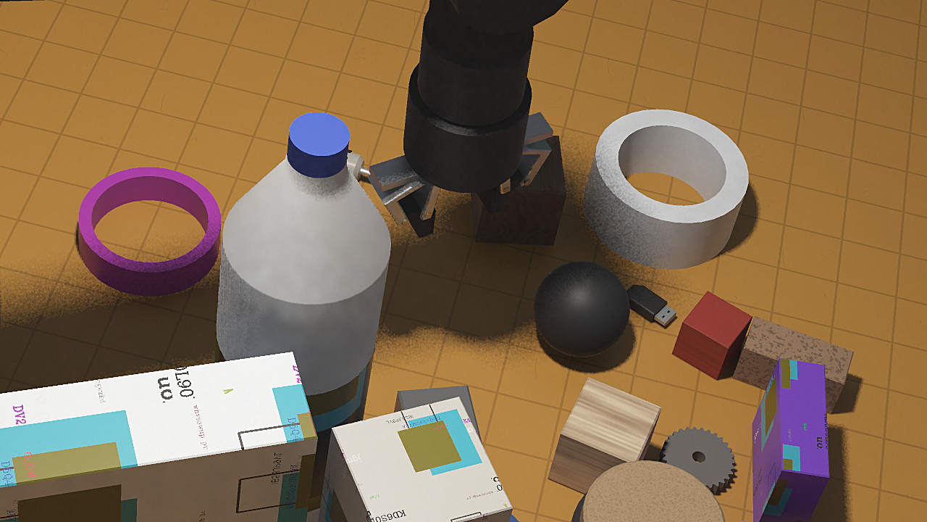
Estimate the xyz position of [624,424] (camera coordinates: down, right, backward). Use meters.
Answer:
(0.100, 0.099, -1.229)

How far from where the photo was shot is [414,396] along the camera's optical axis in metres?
1.23

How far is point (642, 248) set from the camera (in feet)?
4.50

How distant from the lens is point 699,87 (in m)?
1.51

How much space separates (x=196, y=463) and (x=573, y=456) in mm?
320

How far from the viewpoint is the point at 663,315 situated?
1347mm

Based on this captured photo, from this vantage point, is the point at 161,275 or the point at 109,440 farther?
the point at 161,275

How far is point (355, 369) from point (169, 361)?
0.753ft

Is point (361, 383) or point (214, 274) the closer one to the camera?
point (361, 383)

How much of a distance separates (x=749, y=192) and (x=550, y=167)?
0.561 feet

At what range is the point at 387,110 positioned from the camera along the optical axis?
1.45 m

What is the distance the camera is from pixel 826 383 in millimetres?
1301

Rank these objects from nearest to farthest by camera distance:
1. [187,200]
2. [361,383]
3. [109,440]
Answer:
[109,440]
[361,383]
[187,200]

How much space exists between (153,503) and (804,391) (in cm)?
43.9

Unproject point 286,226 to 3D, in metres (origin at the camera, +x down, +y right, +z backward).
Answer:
(-0.017, -0.089, -1.007)

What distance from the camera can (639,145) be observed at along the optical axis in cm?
141.7

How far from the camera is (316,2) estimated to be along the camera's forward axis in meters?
1.51

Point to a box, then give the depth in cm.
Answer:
(790,444), 120.9 cm
